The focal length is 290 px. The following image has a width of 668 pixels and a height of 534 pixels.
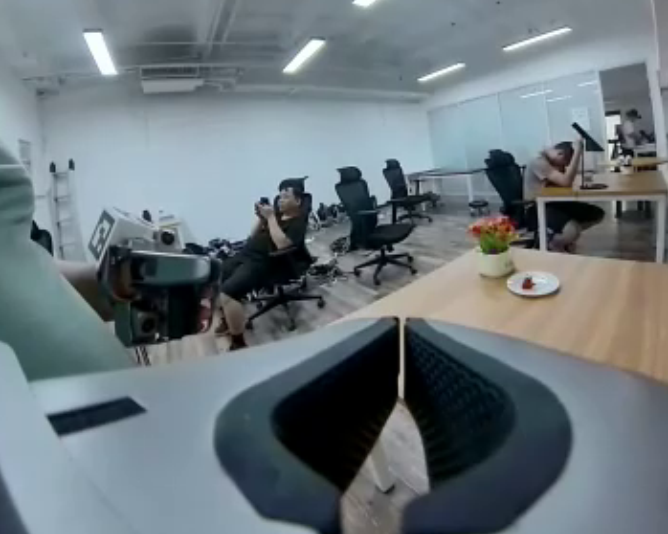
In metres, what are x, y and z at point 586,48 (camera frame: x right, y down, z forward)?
(4.366, -3.628, 2.823)

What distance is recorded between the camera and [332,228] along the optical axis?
5528 millimetres

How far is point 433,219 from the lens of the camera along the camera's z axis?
15.674ft

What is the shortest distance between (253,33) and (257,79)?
2.589 feet

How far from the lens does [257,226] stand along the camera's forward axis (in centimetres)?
245.7

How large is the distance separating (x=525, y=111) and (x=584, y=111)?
1.206 metres

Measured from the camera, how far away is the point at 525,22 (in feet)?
10.571

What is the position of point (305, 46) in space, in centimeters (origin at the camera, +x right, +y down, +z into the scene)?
(-51.3, -276.0, 307.7)

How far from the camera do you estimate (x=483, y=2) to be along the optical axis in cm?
297.5

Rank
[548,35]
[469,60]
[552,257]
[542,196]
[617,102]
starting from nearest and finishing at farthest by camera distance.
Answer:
[552,257], [542,196], [548,35], [617,102], [469,60]

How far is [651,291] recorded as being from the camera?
49.0 centimetres

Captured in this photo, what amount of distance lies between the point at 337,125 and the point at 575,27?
516.2cm

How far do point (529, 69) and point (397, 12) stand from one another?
9.692 feet

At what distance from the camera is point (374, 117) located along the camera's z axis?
5.731 m

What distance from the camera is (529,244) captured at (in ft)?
8.269

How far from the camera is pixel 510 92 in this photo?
437.8 centimetres

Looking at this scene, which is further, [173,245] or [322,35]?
[322,35]

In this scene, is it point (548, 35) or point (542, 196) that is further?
point (548, 35)

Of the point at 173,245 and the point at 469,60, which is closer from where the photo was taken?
the point at 173,245

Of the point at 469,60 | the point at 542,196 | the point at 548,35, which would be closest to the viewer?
the point at 542,196

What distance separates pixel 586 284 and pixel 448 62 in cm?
667.8

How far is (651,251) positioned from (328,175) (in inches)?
208.83

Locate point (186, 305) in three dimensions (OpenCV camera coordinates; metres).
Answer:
(-0.160, 0.046, 0.322)
